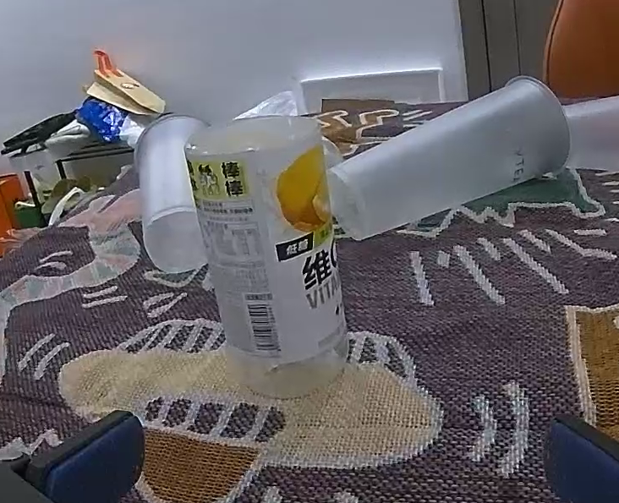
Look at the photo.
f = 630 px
what is distance of the point at [391, 7] to the camera
Measure in centimeters. No need to be exact. Spell it out.
One hundred seventy-eight centimetres.
Depth reading at the point at [532, 252] in centimeters? No need to be exact. Spell it out.
Thirty-eight centimetres.
Depth to the point at [95, 96], please. Measure in centimeters. No need to be exact. Spell it out.
Two hundred five centimetres.
From the point at [550, 398], how far is the point at [95, 96] in centimeters? No need to be exact. Spell it out.
Two hundred seven centimetres.
From where this photo was taken, how far away is the point at [95, 343] in centimeters? No need to be exact. Spell it out.
Thirty-eight centimetres.
Which is at less depth: the point at [29, 76] or the point at [550, 398]?
The point at [550, 398].
